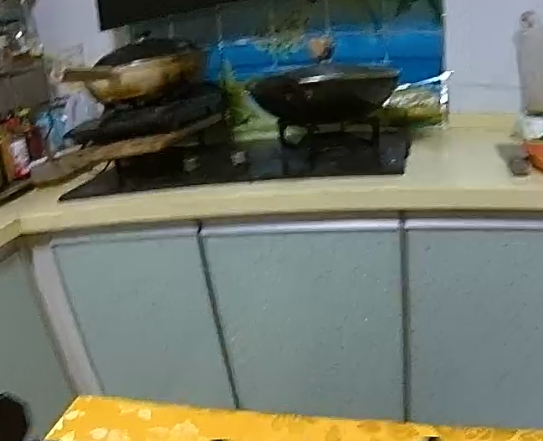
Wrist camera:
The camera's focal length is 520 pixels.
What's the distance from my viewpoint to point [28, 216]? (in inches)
Roughly 41.2 in.

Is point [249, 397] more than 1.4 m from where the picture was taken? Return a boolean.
False

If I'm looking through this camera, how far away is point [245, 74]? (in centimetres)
Roughly 139.6 cm.

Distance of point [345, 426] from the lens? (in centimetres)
Roughly 45.5 cm.

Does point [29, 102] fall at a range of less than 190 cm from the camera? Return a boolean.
True

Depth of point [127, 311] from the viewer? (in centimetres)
Roughly 105.8 cm.

